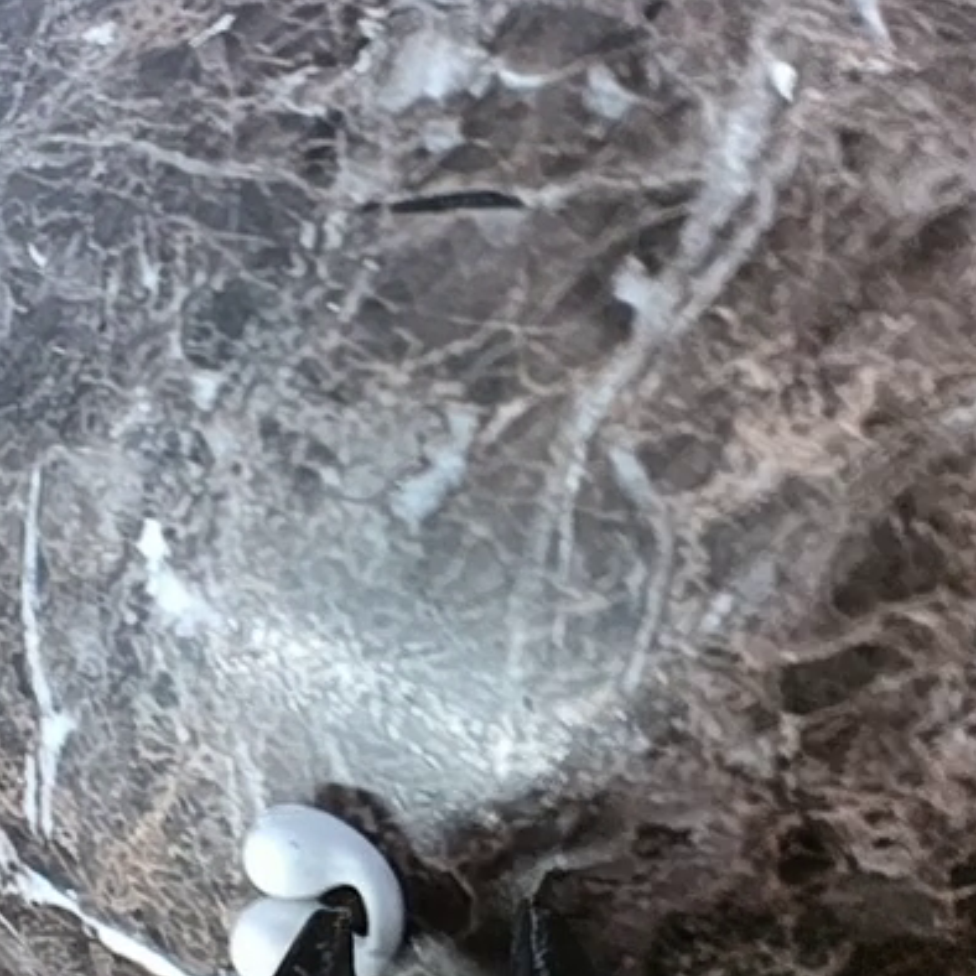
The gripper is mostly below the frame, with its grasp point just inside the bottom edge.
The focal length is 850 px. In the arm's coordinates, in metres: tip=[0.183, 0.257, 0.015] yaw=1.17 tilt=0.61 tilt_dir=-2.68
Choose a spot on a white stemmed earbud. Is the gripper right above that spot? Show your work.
White stemmed earbud: pixel (308, 853)
Going straight down, the gripper lands at: (460, 918)
Gap right in the image ≈ -0.020 m
Gap up in the image ≈ 0.008 m
Image right, in the arm's axes = (cos(yaw), sin(yaw)) = (cos(1.17), sin(1.17)) = (0.390, 0.921)
Image up, in the arm's axes = (-sin(yaw), cos(yaw)) = (-0.921, 0.390)
Move = gap right · image right + gap up · image up = -0.020 · (0.390, 0.921) + 0.008 · (-0.921, 0.390) = (-0.015, -0.015) m
New position = tip + move = (0.183, 0.257) + (-0.015, -0.015) = (0.168, 0.242) m
Distance to move = √((-0.015)² + (-0.015)²) = 0.021 m
Lined up (within 0.02 m)? 0.021 ≥ 0.02, so no
